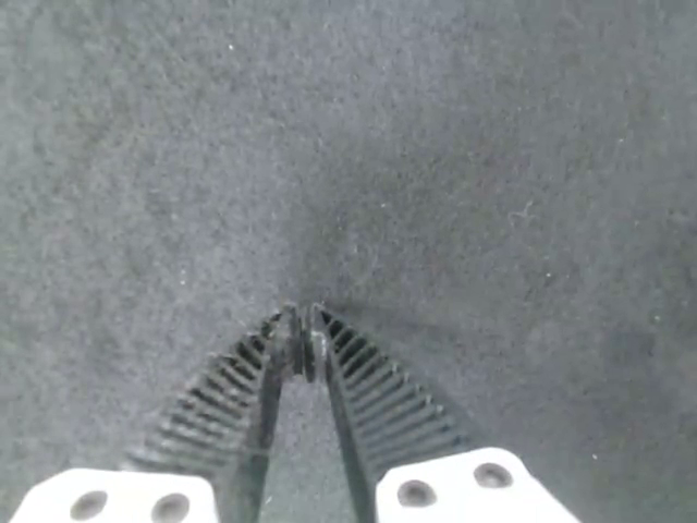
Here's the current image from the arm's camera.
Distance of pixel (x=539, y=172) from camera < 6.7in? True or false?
true
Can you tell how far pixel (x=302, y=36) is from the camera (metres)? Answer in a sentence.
Measured from the camera, pixel (x=302, y=36) is 0.116m away.
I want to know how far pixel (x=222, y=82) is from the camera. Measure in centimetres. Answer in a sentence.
The z-distance from the camera to pixel (x=222, y=82) is 11.7cm.
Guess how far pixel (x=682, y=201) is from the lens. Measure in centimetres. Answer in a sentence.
Pixel (x=682, y=201) lies at roughly 12.6cm from the camera.
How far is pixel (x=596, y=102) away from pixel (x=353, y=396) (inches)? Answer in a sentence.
The estimated distance from pixel (x=353, y=396) to pixel (x=596, y=102) is 3.6in.
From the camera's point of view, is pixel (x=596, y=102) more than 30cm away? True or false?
false
